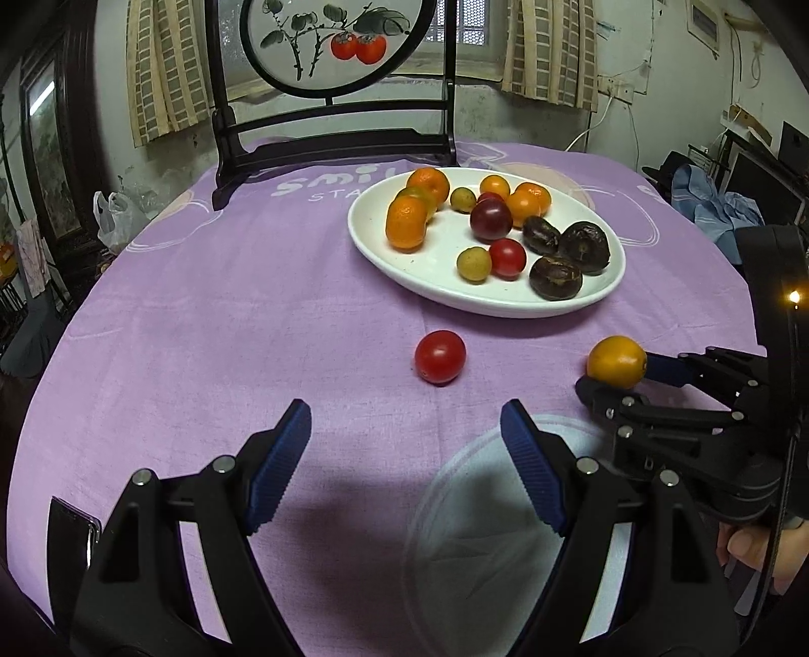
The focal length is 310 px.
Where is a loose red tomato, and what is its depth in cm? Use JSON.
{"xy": [440, 357], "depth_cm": 16.7}
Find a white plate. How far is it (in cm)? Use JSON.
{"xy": [440, 291], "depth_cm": 18.5}
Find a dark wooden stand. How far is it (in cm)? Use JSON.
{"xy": [334, 147], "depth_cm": 40.5}
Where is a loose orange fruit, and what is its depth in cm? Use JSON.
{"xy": [617, 362], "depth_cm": 15.3}
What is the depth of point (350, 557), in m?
0.112
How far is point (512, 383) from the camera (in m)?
0.179
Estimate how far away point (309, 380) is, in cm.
18.1
